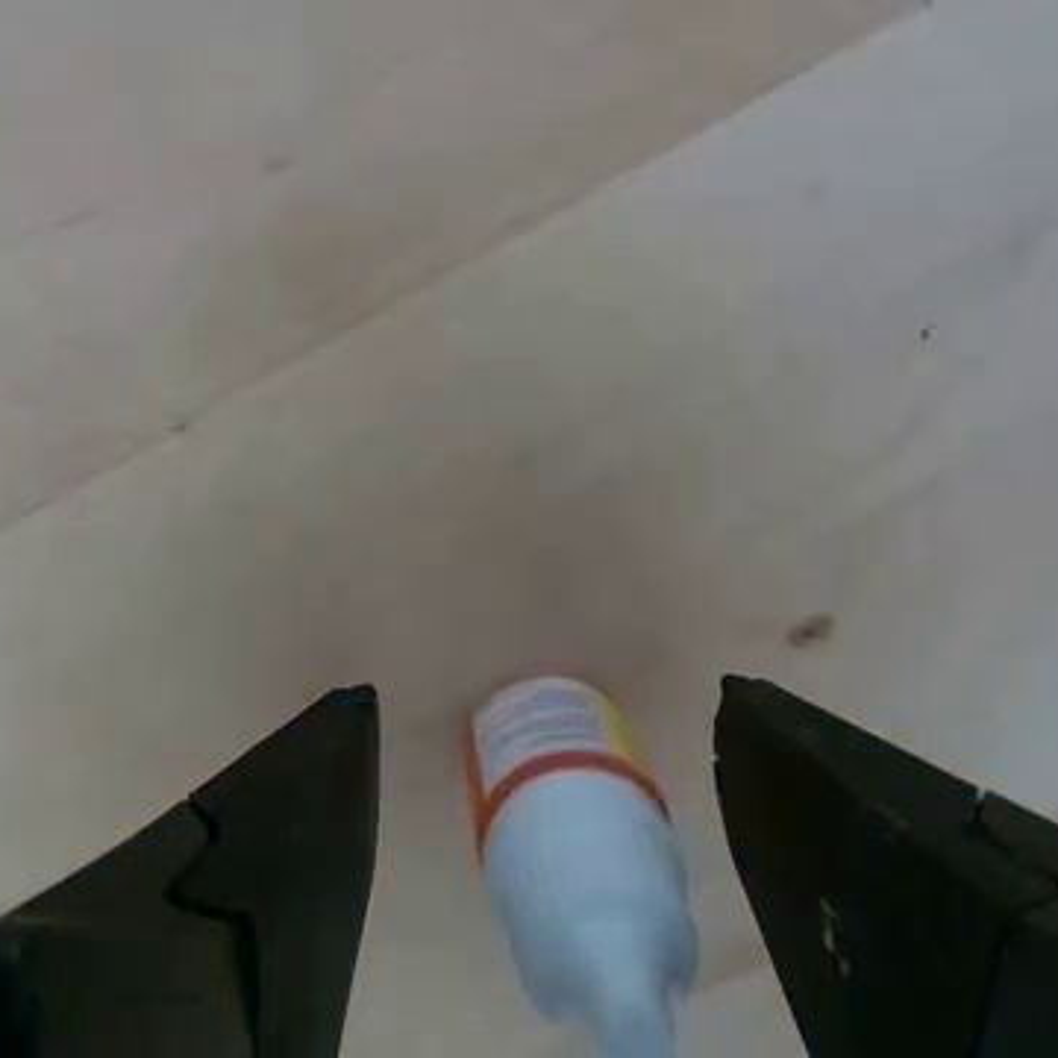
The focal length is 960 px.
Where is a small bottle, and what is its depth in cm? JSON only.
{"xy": [577, 847], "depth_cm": 8.4}
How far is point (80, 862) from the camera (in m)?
0.111
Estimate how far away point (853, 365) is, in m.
0.104
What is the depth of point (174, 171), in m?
0.096
